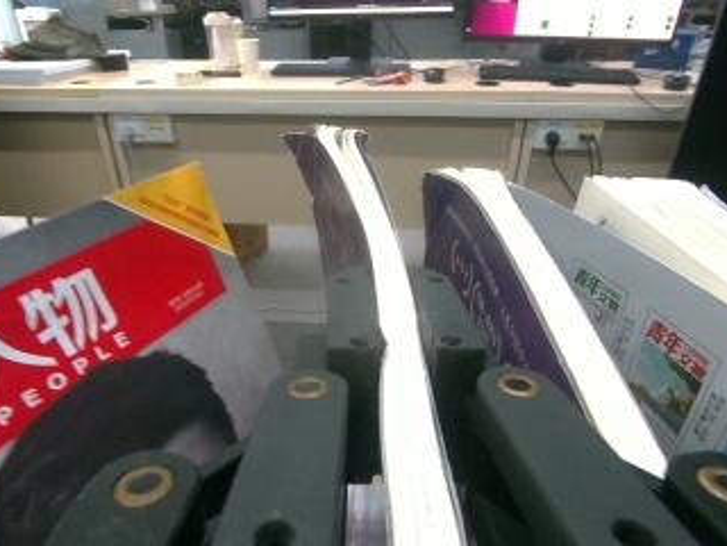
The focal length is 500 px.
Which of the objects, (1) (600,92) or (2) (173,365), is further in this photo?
(1) (600,92)

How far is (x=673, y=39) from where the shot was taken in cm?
151.5

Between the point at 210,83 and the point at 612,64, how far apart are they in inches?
48.66

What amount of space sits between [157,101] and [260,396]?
4.312ft

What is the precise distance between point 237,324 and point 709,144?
1.195m

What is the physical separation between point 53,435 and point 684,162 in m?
1.288

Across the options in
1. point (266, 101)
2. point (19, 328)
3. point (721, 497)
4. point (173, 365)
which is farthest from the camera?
point (266, 101)

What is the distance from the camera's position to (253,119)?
135.8cm

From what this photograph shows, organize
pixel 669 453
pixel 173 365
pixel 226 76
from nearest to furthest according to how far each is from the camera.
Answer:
pixel 669 453 → pixel 173 365 → pixel 226 76

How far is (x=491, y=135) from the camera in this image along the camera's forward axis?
53.51 inches

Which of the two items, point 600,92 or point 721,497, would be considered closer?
point 721,497

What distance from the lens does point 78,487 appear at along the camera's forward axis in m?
0.180

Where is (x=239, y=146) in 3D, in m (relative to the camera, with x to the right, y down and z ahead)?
(-0.357, -0.363, 1.404)

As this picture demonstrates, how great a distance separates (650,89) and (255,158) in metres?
1.089

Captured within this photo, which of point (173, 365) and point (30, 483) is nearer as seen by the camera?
point (30, 483)

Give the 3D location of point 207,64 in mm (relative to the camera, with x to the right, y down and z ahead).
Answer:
(-527, -703, 1641)

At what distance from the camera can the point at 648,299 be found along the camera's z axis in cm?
14.8

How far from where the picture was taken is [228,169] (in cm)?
144.4

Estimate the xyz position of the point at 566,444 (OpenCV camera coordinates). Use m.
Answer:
(0.024, 0.020, 0.060)

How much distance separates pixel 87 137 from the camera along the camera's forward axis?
1.415 m

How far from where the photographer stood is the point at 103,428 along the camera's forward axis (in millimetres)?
189

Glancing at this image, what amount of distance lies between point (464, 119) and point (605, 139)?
0.378m

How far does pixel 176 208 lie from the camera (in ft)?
0.737
